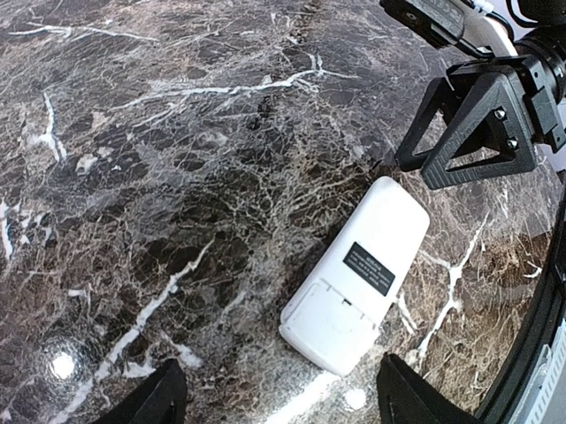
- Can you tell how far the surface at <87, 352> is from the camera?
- About 132mm
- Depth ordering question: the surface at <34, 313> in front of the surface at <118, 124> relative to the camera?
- Yes
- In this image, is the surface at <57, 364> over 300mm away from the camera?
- No
